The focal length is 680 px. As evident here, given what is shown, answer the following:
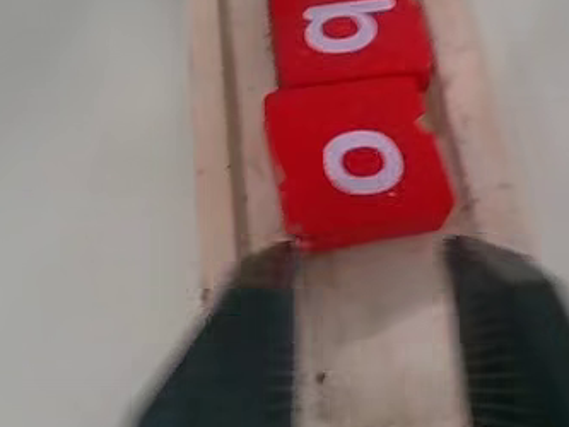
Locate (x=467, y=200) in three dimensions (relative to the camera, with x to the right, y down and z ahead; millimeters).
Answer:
(34, -2, 122)

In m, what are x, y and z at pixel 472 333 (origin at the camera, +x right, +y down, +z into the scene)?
(0.023, 0.015, 0.081)

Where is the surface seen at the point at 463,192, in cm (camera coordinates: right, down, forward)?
(3.4, -0.4, 12.6)

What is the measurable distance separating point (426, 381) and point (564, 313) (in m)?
0.041

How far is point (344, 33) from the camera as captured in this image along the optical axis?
5.01 inches

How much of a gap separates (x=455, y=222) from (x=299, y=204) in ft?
0.090

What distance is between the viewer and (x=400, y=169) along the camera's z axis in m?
0.109

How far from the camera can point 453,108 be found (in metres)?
0.133

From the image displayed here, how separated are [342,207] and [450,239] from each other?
1.9 cm

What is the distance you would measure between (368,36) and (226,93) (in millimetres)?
32

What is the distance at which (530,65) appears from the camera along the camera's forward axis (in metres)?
0.146

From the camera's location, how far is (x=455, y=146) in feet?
0.427

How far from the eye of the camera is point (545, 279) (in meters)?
0.076

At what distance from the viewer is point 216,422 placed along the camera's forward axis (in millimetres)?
66

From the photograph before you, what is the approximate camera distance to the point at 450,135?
5.15 inches

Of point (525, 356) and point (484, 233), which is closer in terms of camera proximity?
point (525, 356)

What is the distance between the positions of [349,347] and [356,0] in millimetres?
67

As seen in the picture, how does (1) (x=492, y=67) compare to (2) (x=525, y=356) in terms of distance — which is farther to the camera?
(1) (x=492, y=67)

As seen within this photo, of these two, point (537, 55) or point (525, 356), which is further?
point (537, 55)

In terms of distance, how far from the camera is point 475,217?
0.119 metres
